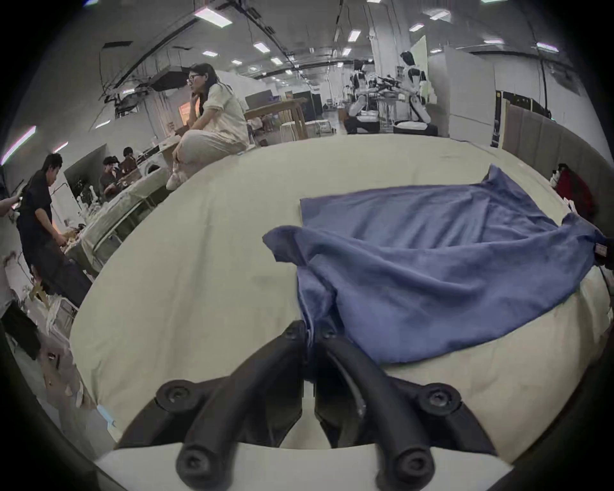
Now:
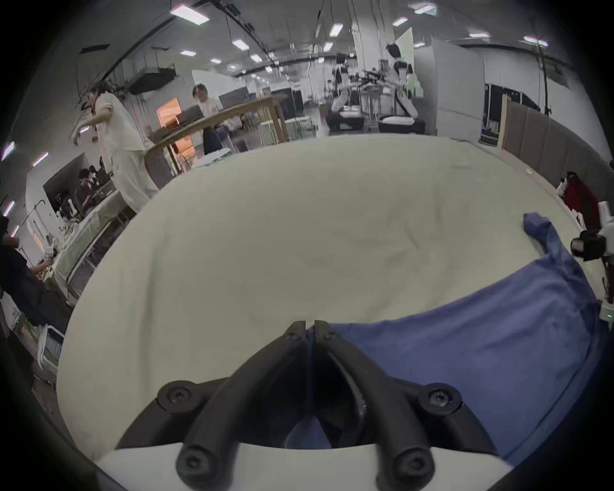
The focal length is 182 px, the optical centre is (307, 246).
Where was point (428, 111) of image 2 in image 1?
[440, 117]
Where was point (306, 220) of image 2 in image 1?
[323, 182]
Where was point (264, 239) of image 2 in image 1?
[296, 191]
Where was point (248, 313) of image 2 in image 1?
[286, 221]
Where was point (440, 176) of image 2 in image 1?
[426, 162]
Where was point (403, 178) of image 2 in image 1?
[395, 162]
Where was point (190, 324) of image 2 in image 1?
[244, 231]
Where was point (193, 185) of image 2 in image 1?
[231, 168]
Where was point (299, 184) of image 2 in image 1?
[319, 165]
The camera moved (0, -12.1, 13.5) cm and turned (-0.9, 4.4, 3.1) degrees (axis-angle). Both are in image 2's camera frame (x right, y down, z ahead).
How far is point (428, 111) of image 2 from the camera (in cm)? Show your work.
Same point in image 1: (440, 117)
Lens distortion: too large to triangulate
Depth ≈ 201.0 cm
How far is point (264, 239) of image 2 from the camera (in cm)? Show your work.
Same point in image 1: (296, 191)
Lens distortion: small
Corrected for the turn = (296, 191) rotated by (0.9, -4.4, -3.1) degrees = (279, 188)
Disparity in y = 188 − 239 = -51 px
Pixels from centre = 188 − 246 = -58 px
Depth = (focal length × move down − pixels from centre × move ahead) / disparity = (182 × (-12.1) − (-58) × 13.5) / (-51) = (-2202.2 − (-783)) / (-51) = -1419.2 / (-51) = 27.8 cm
